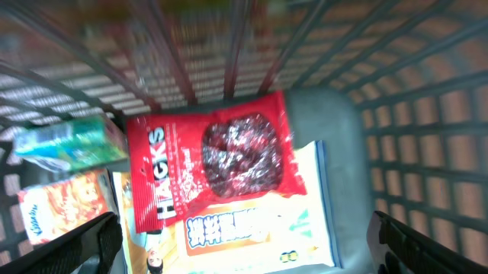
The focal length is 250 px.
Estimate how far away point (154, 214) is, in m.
0.254
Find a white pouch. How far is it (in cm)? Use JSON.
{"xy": [306, 221], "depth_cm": 27.0}
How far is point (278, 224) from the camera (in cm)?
26.7
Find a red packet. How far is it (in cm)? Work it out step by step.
Pixel: (209, 164)
Edges: (131, 177), (290, 139)
Size in the image = sqrt((290 - 131)^2 + (177 - 139)^2) = 163 px
Real size ≈ 16.7 cm
Depth = focal length * real size / size in the image = 250 * 16.7 / 163 = 25.6 cm
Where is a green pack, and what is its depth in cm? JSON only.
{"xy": [69, 145], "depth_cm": 20.8}
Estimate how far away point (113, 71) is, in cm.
14.0
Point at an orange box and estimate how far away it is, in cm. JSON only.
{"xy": [65, 206], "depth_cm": 22.8}
